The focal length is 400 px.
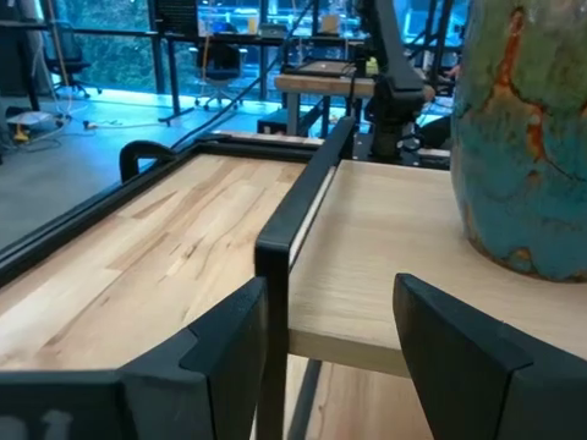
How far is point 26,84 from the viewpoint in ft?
14.314

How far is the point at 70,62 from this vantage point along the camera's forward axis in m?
4.650

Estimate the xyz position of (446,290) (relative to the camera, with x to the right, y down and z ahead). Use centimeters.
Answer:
(6.1, 2.8, 15.7)

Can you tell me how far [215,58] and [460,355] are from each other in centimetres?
463.9

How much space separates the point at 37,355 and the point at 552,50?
1.239ft

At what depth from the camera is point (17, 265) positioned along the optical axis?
420 millimetres

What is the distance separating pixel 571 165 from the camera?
0.418 ft

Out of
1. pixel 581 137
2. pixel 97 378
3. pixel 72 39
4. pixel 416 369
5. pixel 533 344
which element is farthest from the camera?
pixel 72 39

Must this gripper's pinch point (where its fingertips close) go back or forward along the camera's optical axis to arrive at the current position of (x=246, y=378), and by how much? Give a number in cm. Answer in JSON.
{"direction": "back", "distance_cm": 3.1}

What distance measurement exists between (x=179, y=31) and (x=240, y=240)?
426.3 cm

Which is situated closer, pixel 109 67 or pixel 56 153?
pixel 56 153

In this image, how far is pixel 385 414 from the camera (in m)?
0.278

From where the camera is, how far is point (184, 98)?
468.6cm

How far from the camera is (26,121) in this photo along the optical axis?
3948mm

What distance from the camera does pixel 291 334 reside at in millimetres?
135

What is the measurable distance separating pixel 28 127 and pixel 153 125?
1.252 m

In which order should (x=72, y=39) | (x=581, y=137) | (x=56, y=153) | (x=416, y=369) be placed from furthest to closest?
(x=72, y=39)
(x=56, y=153)
(x=581, y=137)
(x=416, y=369)

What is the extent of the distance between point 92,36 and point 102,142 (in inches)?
58.47

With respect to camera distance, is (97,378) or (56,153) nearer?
(97,378)

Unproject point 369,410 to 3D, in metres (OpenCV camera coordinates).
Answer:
(0.054, 0.136, 0.280)

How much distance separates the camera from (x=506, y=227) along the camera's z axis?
157mm

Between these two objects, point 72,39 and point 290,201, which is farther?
point 72,39

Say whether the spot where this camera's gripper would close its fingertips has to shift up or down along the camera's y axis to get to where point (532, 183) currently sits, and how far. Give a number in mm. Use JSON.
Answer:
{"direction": "up", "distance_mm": 33}

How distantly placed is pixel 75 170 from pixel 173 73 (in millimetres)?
1771

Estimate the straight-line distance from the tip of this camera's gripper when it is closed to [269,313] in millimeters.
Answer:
27

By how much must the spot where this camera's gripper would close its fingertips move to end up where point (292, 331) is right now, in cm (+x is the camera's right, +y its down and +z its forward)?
(-1.0, 1.8, 2.5)

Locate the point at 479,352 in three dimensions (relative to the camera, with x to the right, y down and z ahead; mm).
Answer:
(30, 22, 64)
